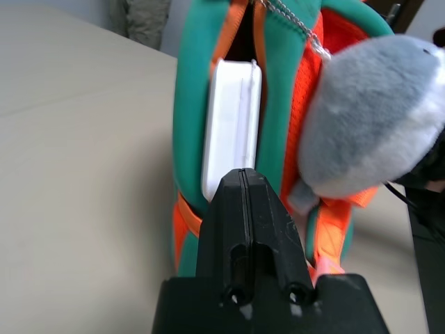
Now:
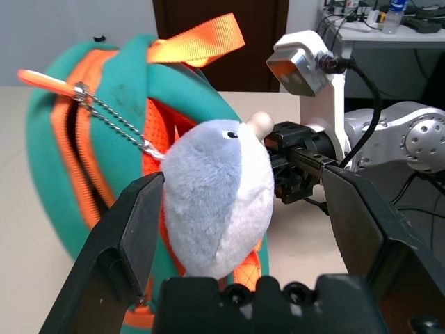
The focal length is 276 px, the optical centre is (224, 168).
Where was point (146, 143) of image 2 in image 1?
[318, 40]
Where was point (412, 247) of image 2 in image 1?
on the gripper
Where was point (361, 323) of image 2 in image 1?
on the gripper
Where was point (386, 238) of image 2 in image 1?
on the gripper
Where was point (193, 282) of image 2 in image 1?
on the gripper
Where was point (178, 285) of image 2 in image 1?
on the gripper
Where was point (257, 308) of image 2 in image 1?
on the gripper
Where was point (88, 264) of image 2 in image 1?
on the gripper
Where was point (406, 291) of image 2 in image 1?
on the gripper
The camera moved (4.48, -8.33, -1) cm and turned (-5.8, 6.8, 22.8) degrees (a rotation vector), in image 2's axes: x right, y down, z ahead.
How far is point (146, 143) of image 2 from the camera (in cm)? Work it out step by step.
Match in image 1: (318, 40)
Lens distortion: small
Without the rotation = (318, 40) rotated by (5.8, -6.8, -22.8) degrees = (224, -13)
Shift in y = -13 - 143 = -156 px
Pixels from centre = -13 - 168 = -181 px
Depth = (focal length * move down - pixels from centre * move ahead) / shift = (276 * (-8.33) - (-181) * (-1)) / (-156) = (-2299.08 - 181) / (-156) = -2480.08 / (-156) = 15.9 cm
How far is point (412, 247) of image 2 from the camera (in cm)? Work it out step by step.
Match in image 1: it moves with the camera, so can't triangulate
Depth: about 7.5 cm
